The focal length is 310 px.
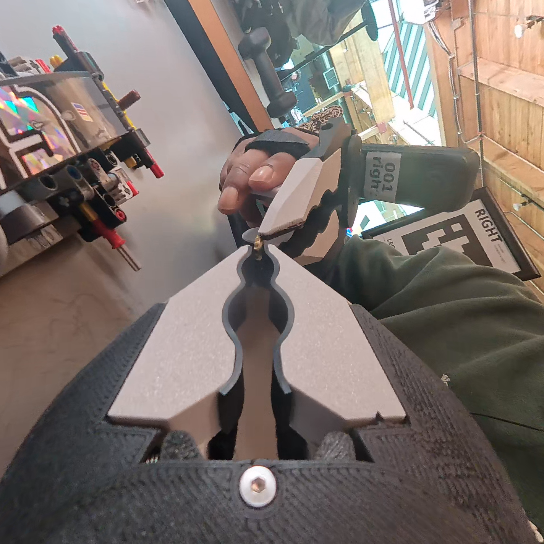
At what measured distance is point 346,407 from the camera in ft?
0.220

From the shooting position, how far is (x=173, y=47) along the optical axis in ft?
1.439

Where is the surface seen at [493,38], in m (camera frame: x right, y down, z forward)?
(2.799, -2.980, 4.112)

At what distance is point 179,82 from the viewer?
0.402 meters

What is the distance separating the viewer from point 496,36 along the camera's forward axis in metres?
4.054

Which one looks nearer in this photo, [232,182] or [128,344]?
[128,344]

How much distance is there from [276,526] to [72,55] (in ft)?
0.538

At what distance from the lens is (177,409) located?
0.064 meters

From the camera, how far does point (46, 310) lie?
121 millimetres

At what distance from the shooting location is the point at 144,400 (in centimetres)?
6.6

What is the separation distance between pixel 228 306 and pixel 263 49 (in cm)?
68.0

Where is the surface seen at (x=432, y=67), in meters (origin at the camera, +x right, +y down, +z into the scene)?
(2.405, -3.101, 4.837)

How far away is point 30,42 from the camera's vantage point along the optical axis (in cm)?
17.6

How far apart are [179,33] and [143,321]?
0.588 m

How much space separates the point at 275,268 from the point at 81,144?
7.7 centimetres

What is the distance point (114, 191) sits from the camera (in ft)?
0.518

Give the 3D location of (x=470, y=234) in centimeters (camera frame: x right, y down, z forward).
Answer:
(47.1, -8.8, 75.9)

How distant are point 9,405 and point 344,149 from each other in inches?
8.86

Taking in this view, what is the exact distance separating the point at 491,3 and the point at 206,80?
5214mm
